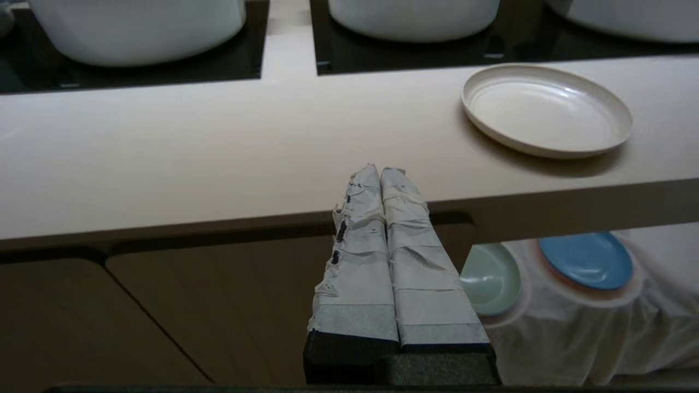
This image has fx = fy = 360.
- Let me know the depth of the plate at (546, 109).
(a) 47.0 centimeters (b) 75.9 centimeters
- a
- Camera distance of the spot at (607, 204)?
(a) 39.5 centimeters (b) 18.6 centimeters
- a
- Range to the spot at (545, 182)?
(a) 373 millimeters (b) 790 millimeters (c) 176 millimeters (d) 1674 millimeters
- a
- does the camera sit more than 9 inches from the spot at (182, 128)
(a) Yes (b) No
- a
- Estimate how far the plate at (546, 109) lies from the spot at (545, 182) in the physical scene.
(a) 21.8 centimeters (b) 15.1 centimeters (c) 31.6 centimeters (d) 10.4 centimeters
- b
